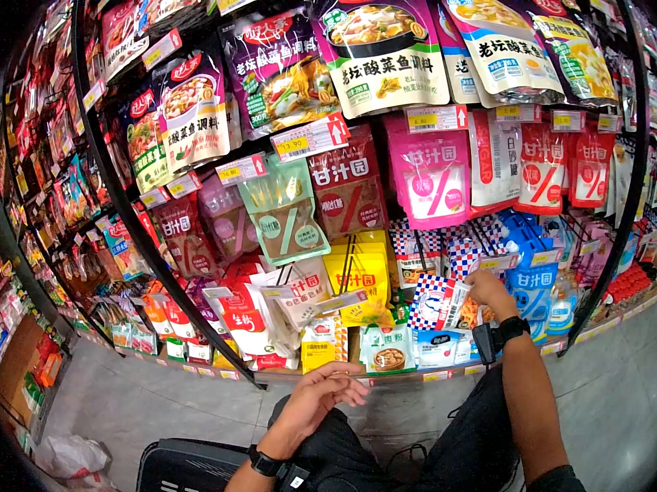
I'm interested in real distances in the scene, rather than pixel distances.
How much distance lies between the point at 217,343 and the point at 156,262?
0.319m

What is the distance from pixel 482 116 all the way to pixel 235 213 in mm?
579

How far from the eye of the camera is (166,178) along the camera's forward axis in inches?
18.09

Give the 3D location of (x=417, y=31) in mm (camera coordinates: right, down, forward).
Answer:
(123, -315, 249)

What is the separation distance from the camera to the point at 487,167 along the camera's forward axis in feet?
1.295

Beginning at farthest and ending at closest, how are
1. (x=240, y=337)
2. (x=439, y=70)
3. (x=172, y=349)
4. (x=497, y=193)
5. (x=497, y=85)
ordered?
1. (x=172, y=349)
2. (x=240, y=337)
3. (x=497, y=193)
4. (x=439, y=70)
5. (x=497, y=85)

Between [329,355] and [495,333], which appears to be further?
[329,355]

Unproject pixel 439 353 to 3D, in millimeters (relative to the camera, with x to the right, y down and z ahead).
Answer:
(315, 309, 628)

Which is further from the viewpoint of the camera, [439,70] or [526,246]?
[526,246]

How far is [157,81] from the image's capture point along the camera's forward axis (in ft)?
1.205

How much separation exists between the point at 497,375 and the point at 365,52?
53.8 centimetres

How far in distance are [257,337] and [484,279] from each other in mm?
616

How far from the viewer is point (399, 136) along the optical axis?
0.419 meters

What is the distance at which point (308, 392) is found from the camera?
29.9 centimetres

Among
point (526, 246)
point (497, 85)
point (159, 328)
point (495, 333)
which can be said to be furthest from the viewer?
point (159, 328)

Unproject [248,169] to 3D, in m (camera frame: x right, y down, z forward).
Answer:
(-0.139, -0.131, 0.408)

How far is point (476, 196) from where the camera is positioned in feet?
1.379

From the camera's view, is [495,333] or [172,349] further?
[172,349]

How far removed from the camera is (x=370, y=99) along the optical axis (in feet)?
0.980

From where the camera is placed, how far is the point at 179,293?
582 millimetres

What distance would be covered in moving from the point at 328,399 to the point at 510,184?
525 mm

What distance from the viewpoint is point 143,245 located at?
1.633 ft

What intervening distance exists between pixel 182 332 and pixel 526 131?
1.165 m
